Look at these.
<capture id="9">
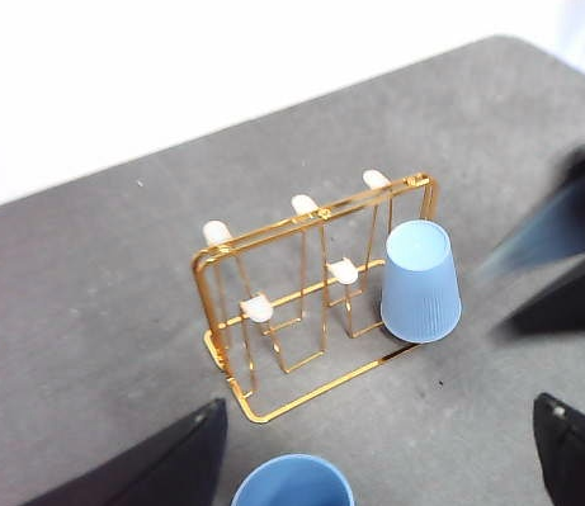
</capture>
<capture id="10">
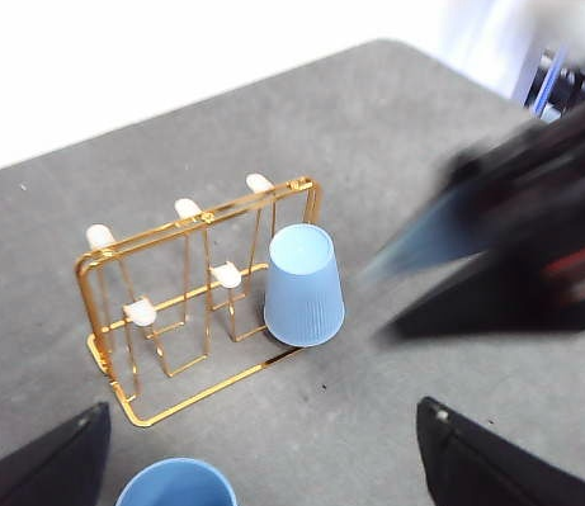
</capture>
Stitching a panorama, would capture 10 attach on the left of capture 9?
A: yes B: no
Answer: B
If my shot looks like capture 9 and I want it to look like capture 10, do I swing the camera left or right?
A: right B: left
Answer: A
